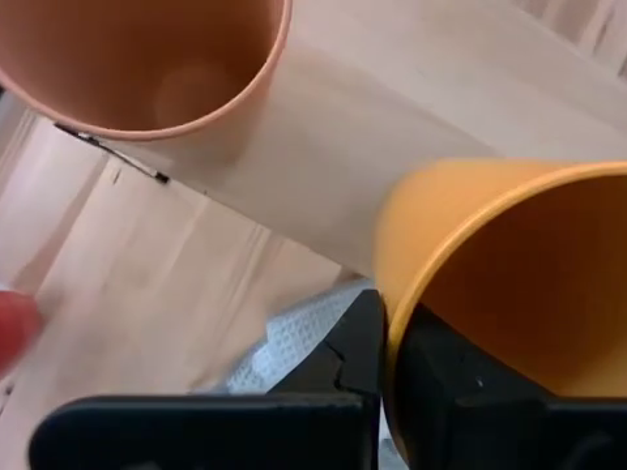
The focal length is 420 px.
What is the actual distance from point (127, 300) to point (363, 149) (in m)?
0.256

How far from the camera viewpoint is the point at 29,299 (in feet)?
1.182

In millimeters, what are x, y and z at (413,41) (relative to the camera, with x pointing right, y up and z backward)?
(61, 118, -253)

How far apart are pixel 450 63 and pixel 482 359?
235 mm

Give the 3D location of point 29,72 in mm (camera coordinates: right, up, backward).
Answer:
(-83, 48, -132)

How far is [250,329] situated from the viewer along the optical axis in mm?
390

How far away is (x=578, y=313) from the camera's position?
134mm

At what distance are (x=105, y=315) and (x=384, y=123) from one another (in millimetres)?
290

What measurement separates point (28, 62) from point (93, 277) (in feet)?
0.920

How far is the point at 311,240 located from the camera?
24.3cm

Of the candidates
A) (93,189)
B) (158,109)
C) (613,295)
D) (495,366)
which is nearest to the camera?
(495,366)

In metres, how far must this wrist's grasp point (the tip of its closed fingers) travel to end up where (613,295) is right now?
0.077

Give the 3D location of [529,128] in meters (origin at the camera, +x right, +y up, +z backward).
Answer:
(0.139, 0.069, -0.260)

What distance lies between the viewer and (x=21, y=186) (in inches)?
14.73

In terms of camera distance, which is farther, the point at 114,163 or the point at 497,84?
the point at 114,163

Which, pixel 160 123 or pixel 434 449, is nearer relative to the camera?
pixel 434 449

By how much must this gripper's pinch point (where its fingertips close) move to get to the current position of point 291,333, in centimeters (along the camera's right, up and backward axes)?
(-3.8, -6.6, -26.2)

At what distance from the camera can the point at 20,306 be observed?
339 millimetres

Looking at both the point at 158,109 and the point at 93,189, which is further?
the point at 93,189

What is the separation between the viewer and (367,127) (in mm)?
250

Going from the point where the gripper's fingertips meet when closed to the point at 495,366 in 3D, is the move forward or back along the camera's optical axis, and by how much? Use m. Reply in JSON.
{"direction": "back", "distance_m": 0.044}

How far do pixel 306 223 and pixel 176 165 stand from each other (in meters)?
0.076

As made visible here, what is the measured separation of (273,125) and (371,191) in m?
0.067

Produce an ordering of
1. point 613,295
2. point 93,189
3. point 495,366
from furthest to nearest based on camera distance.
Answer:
point 93,189 → point 613,295 → point 495,366

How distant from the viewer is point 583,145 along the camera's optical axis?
0.262m

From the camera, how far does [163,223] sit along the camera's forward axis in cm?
38.4

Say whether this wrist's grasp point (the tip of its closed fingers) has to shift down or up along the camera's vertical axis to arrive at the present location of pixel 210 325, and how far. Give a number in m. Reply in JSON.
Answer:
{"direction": "down", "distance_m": 0.061}
